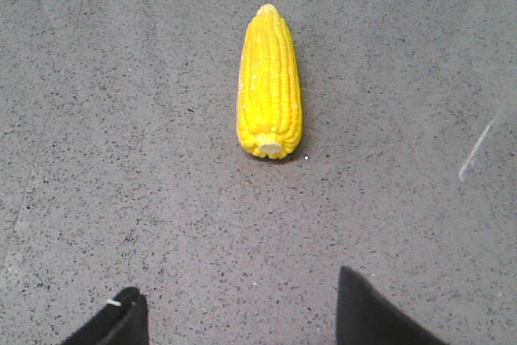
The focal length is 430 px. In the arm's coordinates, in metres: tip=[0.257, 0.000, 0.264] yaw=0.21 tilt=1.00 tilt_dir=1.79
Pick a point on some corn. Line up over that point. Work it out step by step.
Corn: at (269, 82)
Spot straight below the gripper: below the image
Error right in the image ≈ 0.021 m
Error up in the image ≈ 0.229 m
Image right, in the arm's axes = (cos(yaw), sin(yaw)) = (cos(0.21), sin(0.21)) = (0.978, 0.208)
Image up, in the arm's axes = (-sin(yaw), cos(yaw)) = (-0.208, 0.978)
Move = error right × image right + error up × image up = 0.021 × (0.978, 0.208) + 0.229 × (-0.208, 0.978) = (-0.027, 0.228) m
New position = tip + move = (0.257, 0.000) + (-0.027, 0.228) = (0.230, 0.228) m
Length of the move = √((-0.027)² + 0.228²) = 0.230 m
Already lined up (within 0.02 m)? 0.230 ≥ 0.02, so no
